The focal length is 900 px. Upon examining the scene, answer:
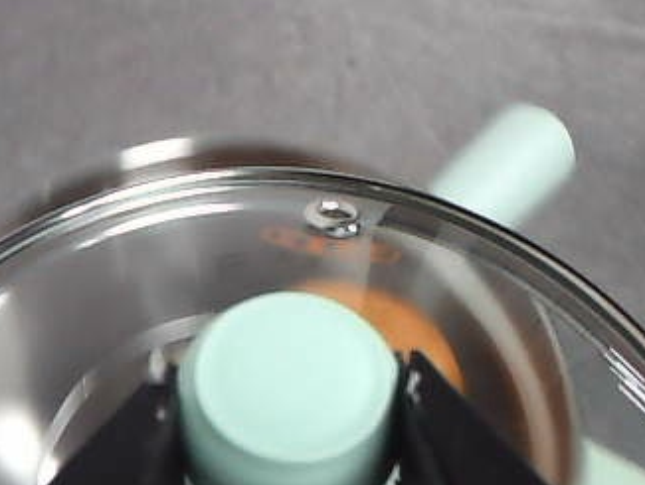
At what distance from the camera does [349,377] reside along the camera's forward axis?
0.117 m

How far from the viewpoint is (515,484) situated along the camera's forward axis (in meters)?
0.089

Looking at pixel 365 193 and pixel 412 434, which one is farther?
pixel 365 193

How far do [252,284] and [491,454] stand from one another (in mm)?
111

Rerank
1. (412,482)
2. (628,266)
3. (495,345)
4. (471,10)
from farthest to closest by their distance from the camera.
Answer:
(471,10), (628,266), (495,345), (412,482)

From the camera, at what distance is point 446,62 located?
53.2cm

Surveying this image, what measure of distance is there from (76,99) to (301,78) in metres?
0.127

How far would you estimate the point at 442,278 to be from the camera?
0.197m

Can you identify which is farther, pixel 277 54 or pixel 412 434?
pixel 277 54

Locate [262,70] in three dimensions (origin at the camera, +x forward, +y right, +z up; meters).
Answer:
(0.514, -0.035, 0.100)

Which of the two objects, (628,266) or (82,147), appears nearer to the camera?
(628,266)

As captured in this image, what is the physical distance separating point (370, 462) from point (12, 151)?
385mm

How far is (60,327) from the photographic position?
0.190 meters

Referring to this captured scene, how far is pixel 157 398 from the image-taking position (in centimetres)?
10.8

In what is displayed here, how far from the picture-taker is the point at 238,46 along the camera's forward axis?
52.8cm

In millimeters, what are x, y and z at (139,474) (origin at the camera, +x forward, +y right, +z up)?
(91, -18, -23)

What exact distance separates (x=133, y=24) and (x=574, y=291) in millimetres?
410

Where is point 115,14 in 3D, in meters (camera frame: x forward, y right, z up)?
(0.539, -0.127, 0.140)

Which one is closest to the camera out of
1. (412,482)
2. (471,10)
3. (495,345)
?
(412,482)

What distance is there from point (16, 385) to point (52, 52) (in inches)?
14.53

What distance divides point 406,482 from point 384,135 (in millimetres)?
390

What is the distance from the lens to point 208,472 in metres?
0.112

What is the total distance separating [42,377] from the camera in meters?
0.186
